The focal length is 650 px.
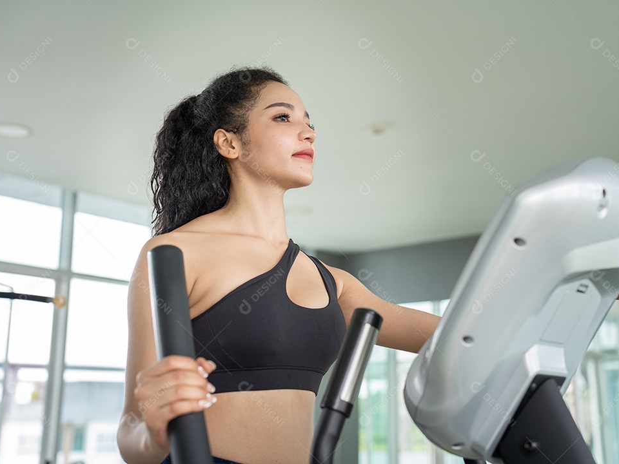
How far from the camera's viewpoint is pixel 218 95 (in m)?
1.51

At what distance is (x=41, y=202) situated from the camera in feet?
18.7

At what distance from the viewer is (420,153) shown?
4.80 meters

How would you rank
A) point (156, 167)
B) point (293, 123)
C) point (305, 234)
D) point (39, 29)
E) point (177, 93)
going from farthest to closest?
point (305, 234)
point (177, 93)
point (39, 29)
point (156, 167)
point (293, 123)

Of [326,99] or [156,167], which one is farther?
[326,99]

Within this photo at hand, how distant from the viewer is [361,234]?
7.25 metres

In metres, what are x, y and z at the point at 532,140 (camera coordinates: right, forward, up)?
(1.56, 4.55, 0.64)

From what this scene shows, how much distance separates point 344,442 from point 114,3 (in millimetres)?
6021

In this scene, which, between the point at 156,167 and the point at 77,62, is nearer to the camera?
the point at 156,167

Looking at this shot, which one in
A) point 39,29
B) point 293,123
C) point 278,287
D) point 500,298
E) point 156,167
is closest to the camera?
point 500,298

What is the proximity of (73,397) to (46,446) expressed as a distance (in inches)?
17.0

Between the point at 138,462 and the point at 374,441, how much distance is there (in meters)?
7.13

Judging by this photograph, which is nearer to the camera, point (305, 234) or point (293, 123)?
point (293, 123)

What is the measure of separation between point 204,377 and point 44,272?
5.46 meters

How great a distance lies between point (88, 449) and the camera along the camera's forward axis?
5.64 m

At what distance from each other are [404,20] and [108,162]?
280cm

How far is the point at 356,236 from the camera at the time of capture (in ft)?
24.1

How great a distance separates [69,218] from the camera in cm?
584

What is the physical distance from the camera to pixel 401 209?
20.5 feet

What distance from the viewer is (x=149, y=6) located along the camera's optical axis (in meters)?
3.04

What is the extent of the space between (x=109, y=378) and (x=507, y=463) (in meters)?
5.69

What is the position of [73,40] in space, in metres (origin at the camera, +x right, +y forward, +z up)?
(-1.19, 3.32, 0.97)

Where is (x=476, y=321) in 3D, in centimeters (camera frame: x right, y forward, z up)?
(14, 54, -7)
